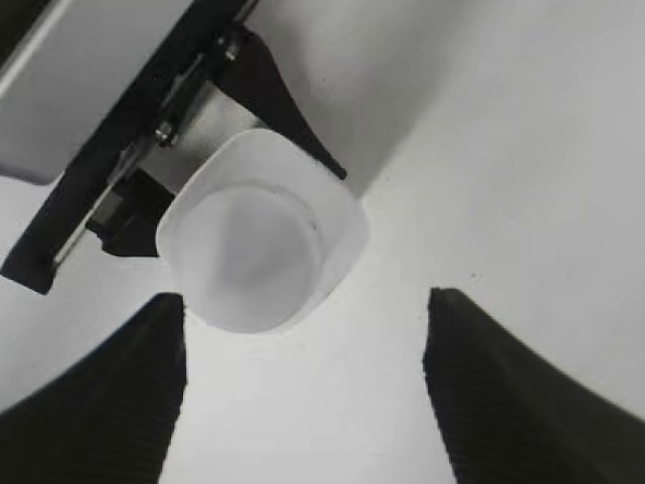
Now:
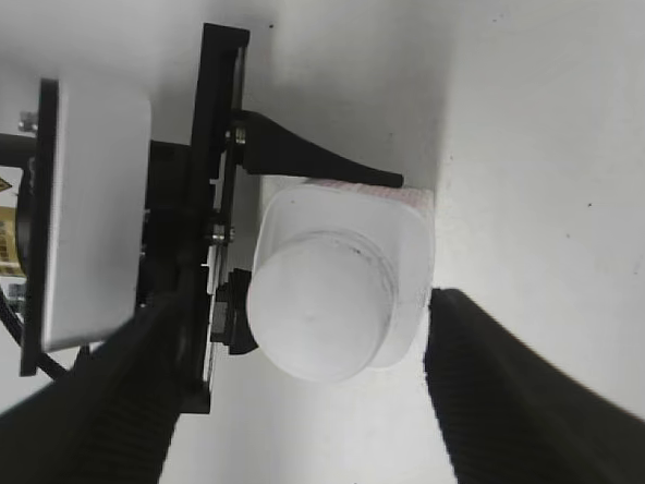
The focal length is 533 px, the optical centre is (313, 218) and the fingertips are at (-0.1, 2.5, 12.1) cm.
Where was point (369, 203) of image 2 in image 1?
[332, 185]
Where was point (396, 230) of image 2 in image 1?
[344, 220]
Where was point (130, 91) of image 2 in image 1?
out of view
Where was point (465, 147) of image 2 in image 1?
[403, 178]
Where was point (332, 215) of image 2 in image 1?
[294, 178]
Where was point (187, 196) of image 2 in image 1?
[152, 76]
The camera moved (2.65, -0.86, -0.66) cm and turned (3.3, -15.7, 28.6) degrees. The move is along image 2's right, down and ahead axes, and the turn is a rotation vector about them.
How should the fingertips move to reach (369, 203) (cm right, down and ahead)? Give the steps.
Same point in image 1: (332, 185)
Lens distortion: small
Corrected for the turn = (332, 185) rotated by (-3.3, 15.7, -28.6) degrees = (465, 172)
Parallax in x = 465 - 369 = 96 px
Pixels from centre = 465 - 313 = 152 px
Depth = (focal length · move right - pixels from centre · move ahead) / parallax = (533 · 2.65 - 152 · (-0.66)) / 96 = (1412.45 - (-100.32)) / 96 = 1512.77 / 96 = 15.8 cm
Right of the camera = (x - centre x) · depth / focal length = (369 - 313) · 15.8 / 533 = 1.7 cm
Down from the camera = (y - centre y) · depth / focal length = (203 - 218) · 15.8 / 533 = -0.4 cm
From the fingertips = (right, down, depth) - fingertips = (1.7, -0.4, 15.8) - (-0.1, 2.5, 12.1) = (1.8, -2.9, 3.7) cm
Is that point where the fingertips would close? no
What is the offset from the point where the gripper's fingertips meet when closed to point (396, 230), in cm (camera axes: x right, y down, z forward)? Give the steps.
Same point in image 1: (344, 220)
Lens distortion: small
Corrected for the turn = (344, 220) rotated by (-3.3, 15.7, -28.6) degrees = (495, 197)
Parallax in x = 495 - 396 = 99 px
Pixels from centre = 495 - 313 = 182 px
Depth = (focal length · move right - pixels from centre · move ahead) / parallax = (533 · 2.65 - 182 · (-0.66)) / 99 = (1412.45 - (-120.12)) / 99 = 1532.57 / 99 = 15.5 cm
Right of the camera = (x - centre x) · depth / focal length = (396 - 313) · 15.5 / 533 = 2.4 cm
Down from the camera = (y - centre y) · depth / focal length = (230 - 218) · 15.5 / 533 = 0.3 cm
From the fingertips = (right, down, depth) - fingertips = (2.4, 0.3, 15.5) - (-0.1, 2.5, 12.1) = (2.5, -2.2, 3.4) cm
Is that point where the fingertips would close? no
